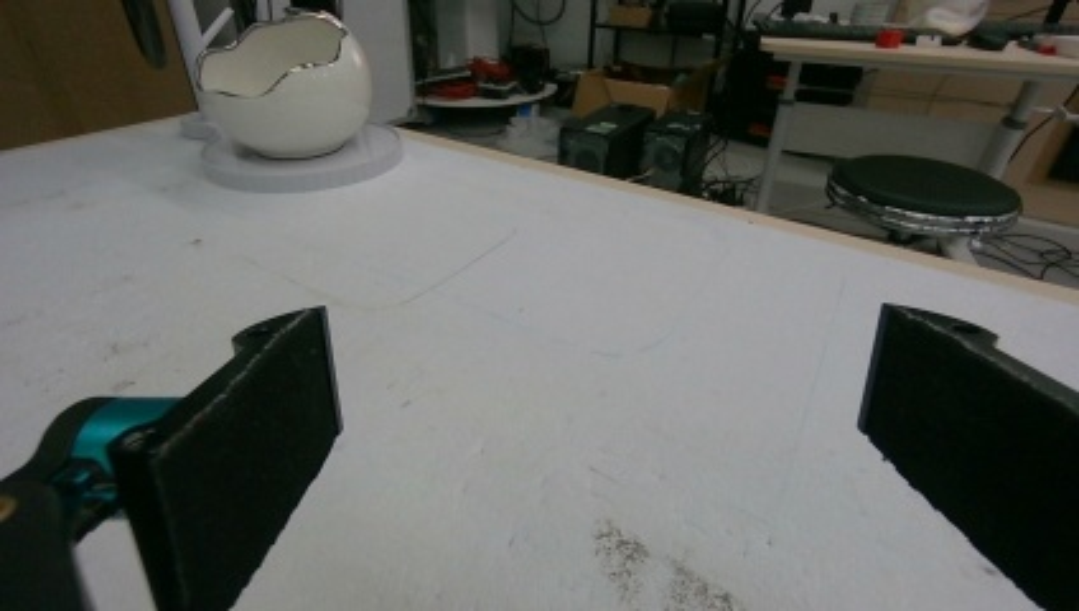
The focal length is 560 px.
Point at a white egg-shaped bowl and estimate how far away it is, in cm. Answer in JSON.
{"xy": [283, 82], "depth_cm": 39.7}
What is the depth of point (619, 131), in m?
1.59
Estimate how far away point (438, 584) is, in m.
0.17
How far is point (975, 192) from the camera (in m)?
1.01
